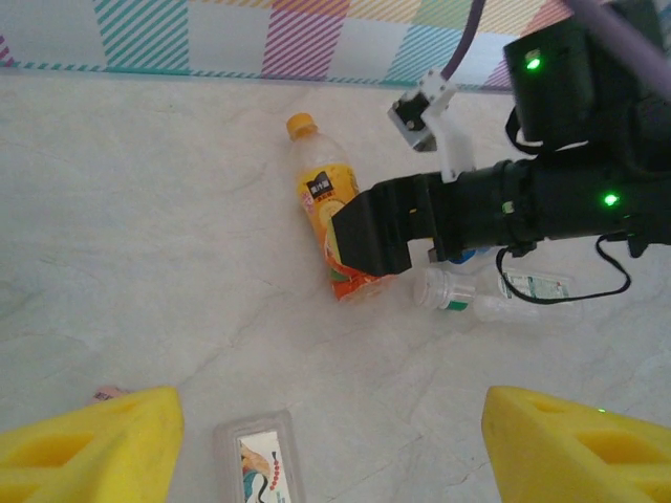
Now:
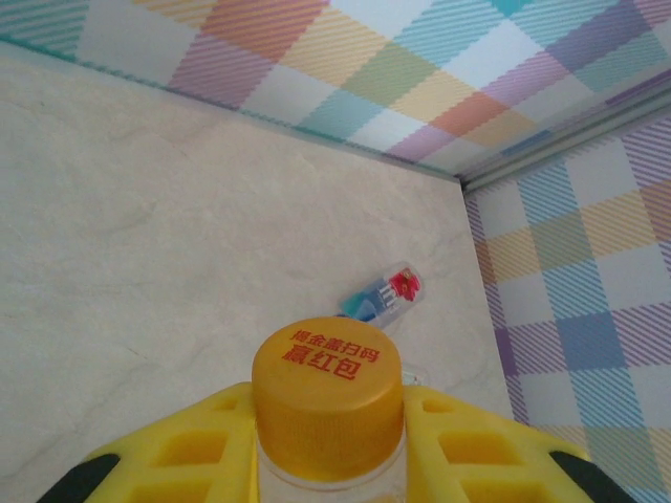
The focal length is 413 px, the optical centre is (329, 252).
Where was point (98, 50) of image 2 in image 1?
[203, 58]
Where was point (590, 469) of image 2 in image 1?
on the gripper
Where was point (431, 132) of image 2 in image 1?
hidden
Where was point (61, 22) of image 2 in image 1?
[173, 41]
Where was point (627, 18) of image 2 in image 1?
out of view
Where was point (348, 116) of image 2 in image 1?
[431, 54]
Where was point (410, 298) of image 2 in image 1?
hidden
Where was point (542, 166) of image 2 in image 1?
out of view
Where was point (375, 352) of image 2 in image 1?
moved
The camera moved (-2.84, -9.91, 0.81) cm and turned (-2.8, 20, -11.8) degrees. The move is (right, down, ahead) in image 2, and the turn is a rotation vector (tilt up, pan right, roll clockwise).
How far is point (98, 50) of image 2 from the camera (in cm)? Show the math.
Same point in image 1: (203, 58)
Lens distortion: small
Corrected for the turn = (203, 58) rotated by (2.8, -20, 11.8) degrees = (71, -48)
Disparity in y = -48 - 50 = -98 px
Pixels from centre = -48 - 252 = -300 px
Depth = (focal length · move down - pixels from centre · move ahead) / disparity = (413 · (-9.91) - (-300) · 0.81) / (-98) = (-4092.83 - (-243)) / (-98) = -3849.83 / (-98) = 39.3 cm
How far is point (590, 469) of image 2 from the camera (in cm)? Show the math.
Same point in image 1: it moves with the camera, so can't triangulate
Depth ≈ 5.8 cm
